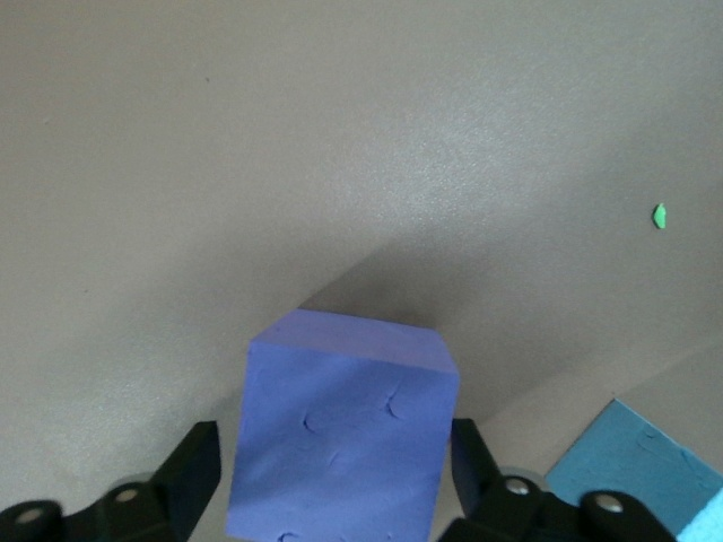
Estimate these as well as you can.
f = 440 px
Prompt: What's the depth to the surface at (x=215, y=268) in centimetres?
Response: ~17.5 centimeters

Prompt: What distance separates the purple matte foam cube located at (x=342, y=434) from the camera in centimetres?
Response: ~12.3 centimeters

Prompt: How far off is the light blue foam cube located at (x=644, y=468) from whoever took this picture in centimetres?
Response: ~13.8 centimeters

